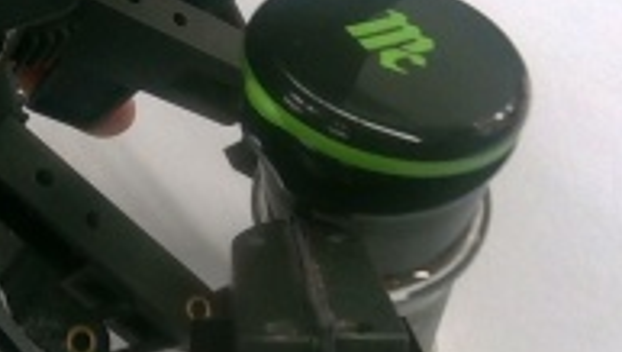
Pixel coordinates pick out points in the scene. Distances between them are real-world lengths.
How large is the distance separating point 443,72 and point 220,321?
40 mm

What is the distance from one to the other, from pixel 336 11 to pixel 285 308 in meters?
0.041

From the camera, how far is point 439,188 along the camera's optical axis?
0.086 metres

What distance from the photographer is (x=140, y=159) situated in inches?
9.07

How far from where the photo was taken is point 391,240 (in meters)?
0.093

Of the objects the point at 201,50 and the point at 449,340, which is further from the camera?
the point at 449,340

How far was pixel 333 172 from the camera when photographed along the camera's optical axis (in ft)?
0.282

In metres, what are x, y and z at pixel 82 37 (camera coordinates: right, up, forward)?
(-0.044, 0.027, 0.133)

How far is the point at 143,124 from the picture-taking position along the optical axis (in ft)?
0.787

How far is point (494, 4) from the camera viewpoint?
0.275 meters

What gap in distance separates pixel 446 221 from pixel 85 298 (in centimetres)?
5.7

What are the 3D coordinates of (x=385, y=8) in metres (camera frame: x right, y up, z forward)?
(0.009, 0.022, 0.096)

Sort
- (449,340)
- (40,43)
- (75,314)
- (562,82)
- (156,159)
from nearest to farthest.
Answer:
(75,314)
(40,43)
(449,340)
(156,159)
(562,82)

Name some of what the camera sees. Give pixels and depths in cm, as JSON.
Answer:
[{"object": "cap", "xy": [385, 79], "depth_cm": 8.7}]

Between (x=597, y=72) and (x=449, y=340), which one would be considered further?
(x=597, y=72)

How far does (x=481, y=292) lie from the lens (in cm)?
20.3

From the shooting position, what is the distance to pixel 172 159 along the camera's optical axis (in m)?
0.230
